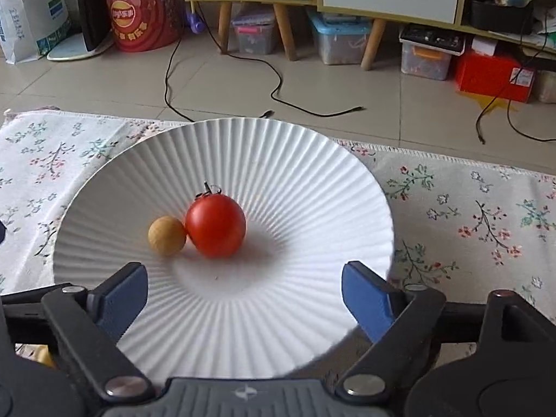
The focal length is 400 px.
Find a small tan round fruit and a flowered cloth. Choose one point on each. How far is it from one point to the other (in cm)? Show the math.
Small tan round fruit: pixel (166, 234), depth ~ 25.0 cm
Flowered cloth: pixel (545, 229), depth ~ 25.8 cm
Offset across the image ~ 29.3 cm
Depth offset = 25.8 - 25.0 = 0.8 cm
Distance = sqrt(offset across the image**2 + depth offset**2) = sqrt(29.3**2 + 0.8**2) = 29.3 cm
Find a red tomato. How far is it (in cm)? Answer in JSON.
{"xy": [215, 226], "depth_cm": 24.9}
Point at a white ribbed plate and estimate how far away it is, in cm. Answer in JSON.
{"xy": [302, 153], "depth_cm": 29.0}
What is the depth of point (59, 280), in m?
0.216
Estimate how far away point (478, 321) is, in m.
0.075
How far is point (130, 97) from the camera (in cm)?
109.9
